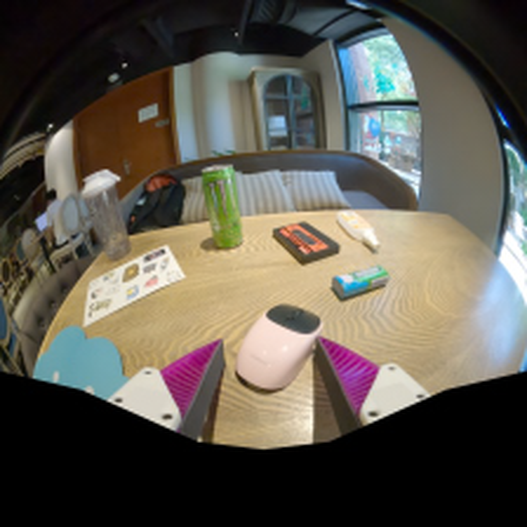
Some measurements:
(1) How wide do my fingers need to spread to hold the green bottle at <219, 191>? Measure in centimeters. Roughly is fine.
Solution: roughly 5 centimeters
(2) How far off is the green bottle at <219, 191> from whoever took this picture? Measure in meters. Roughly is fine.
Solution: That's 0.33 meters.
